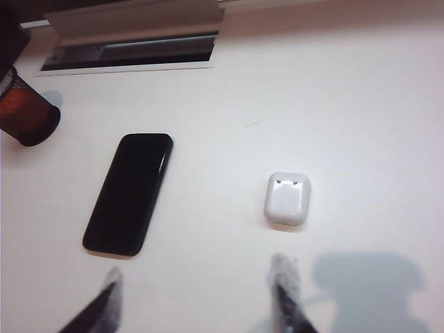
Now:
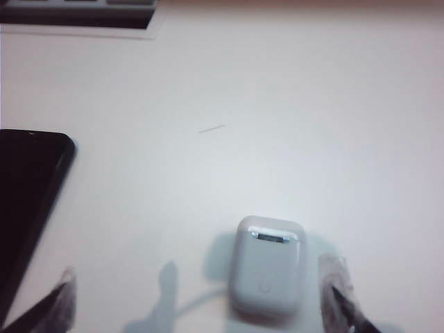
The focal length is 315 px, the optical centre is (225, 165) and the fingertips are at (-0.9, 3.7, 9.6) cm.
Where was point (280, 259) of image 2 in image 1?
[292, 193]
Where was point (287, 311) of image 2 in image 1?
[298, 221]
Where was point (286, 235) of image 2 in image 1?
[297, 180]
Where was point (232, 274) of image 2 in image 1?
[265, 203]
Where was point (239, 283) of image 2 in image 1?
[269, 206]
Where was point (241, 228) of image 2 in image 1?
[271, 179]
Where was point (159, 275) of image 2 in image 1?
[225, 207]
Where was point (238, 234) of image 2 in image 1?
[269, 182]
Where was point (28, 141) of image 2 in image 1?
[144, 139]
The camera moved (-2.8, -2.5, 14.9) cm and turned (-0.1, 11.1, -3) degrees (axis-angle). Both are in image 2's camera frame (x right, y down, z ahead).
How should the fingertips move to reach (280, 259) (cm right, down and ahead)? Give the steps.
Match in image 1: (292, 193)
Lens distortion: small
With the camera's turn undone = (292, 193) rotated by (0.1, -11.1, 3) degrees = (229, 194)
Shift in y = 194 - 259 = -65 px
Pixels from centre = 194 - 165 = 29 px
Depth = (focal length * move down - pixels from centre * move ahead) / shift = (315 * (-2.5) - 29 * 14.9) / (-65) = (-787.5 - 432.1) / (-65) = -1219.6 / (-65) = 18.8 cm
Right of the camera = (x - centre x) * depth / focal length = (280 - 225) * 18.8 / 315 = 3.3 cm
Down from the camera = (y - centre y) * depth / focal length = (259 - 165) * 18.8 / 315 = 5.6 cm
Offset = (right, down, depth) - fingertips = (3.3, 5.6, 18.8) - (-0.9, 3.7, 9.6) = (4.2, 1.9, 9.2) cm
Between the fingers? no
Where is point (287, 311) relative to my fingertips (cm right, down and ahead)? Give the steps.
Match in image 1: (298, 221)
Lens distortion: small
With the camera's turn undone = (298, 221) rotated by (0.1, -11.1, 3) degrees = (233, 221)
Shift in y = 221 - 311 = -90 px
Pixels from centre = 221 - 165 = 56 px
Depth = (focal length * move down - pixels from centre * move ahead) / shift = (315 * (-2.5) - 56 * 14.9) / (-90) = (-787.5 - 834.4) / (-90) = -1621.9 / (-90) = 18.0 cm
Right of the camera = (x - centre x) * depth / focal length = (287 - 225) * 18.0 / 315 = 3.5 cm
Down from the camera = (y - centre y) * depth / focal length = (311 - 165) * 18.0 / 315 = 8.3 cm
Offset = (right, down, depth) - fingertips = (3.5, 8.3, 18.0) - (-0.9, 3.7, 9.6) = (4.4, 4.6, 8.4) cm
Between the fingers? no
